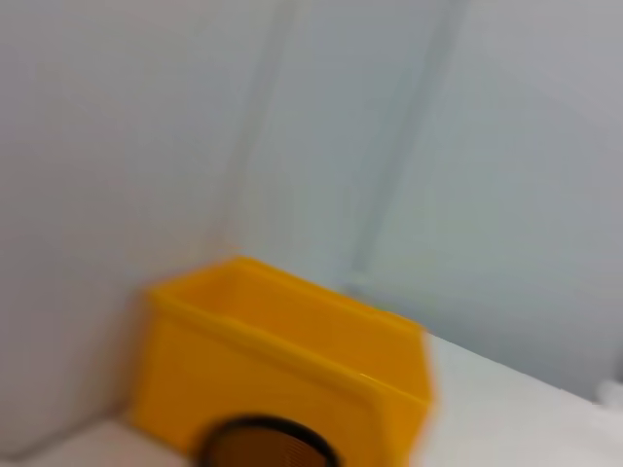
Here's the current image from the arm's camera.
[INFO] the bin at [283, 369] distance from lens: 41 centimeters
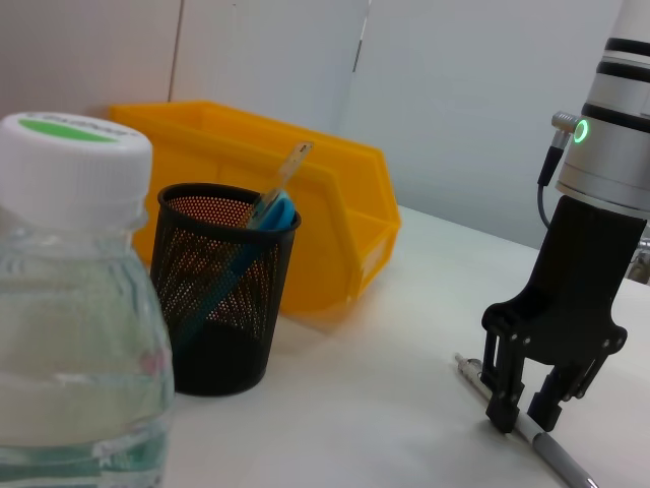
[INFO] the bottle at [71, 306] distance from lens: 13 centimeters
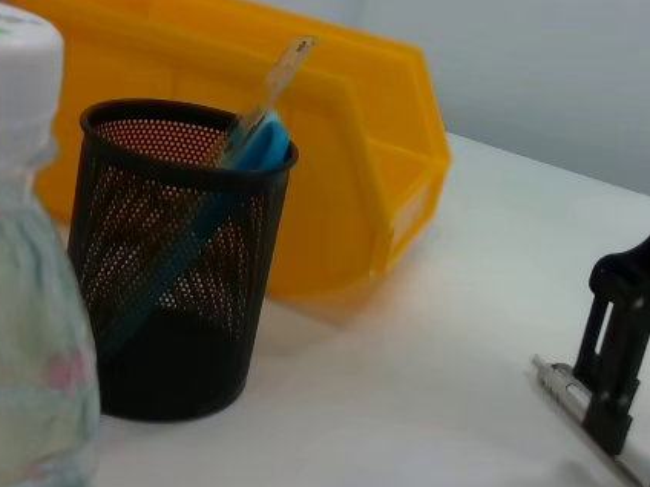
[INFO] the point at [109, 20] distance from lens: 45 centimeters
